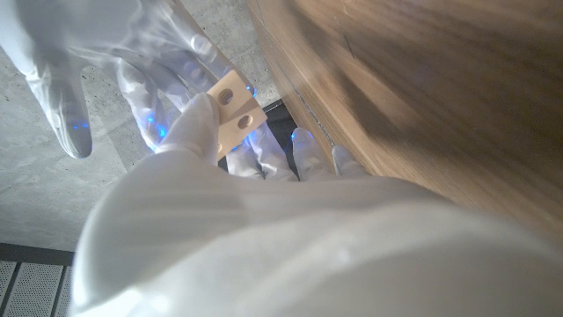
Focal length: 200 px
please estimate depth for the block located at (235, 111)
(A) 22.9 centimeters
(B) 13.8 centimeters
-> B
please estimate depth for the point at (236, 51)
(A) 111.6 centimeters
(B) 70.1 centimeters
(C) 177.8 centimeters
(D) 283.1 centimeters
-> B
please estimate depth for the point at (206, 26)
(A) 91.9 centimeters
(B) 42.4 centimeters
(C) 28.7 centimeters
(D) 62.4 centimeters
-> D
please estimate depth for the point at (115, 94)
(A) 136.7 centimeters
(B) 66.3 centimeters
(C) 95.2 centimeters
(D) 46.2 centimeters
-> B
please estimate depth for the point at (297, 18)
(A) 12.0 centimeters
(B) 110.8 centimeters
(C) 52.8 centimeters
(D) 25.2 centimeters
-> D
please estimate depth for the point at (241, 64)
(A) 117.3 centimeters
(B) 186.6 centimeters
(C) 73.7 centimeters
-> C
